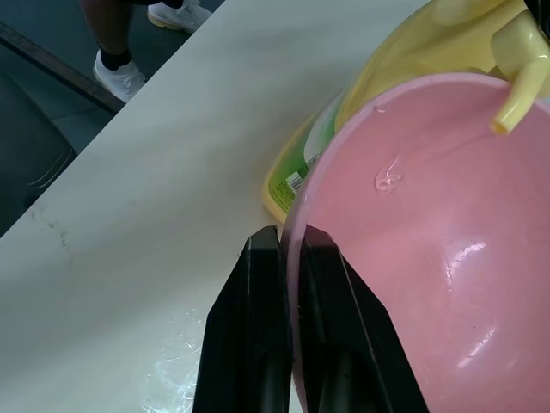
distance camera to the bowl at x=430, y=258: 143 millimeters
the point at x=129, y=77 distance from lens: 1106 millimeters
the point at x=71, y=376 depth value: 232 millimeters
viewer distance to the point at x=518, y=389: 135 millimeters
